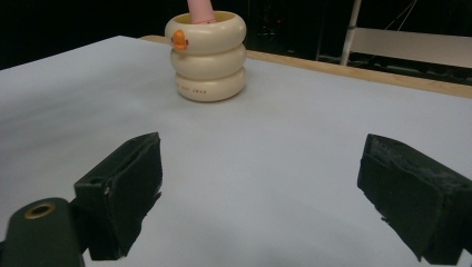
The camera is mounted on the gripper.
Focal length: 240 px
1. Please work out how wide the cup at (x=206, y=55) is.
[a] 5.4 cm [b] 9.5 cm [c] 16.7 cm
b
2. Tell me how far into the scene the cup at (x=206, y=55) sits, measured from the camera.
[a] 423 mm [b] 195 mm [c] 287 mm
c
